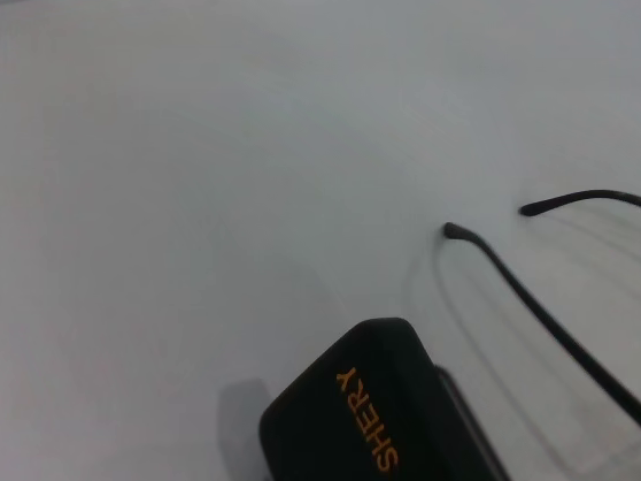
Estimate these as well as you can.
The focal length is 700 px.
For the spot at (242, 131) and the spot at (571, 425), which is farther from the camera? spot at (242, 131)
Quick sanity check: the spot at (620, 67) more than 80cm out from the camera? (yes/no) no
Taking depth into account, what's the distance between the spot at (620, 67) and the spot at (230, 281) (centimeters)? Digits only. 31.2
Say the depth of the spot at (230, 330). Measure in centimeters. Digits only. 32.3
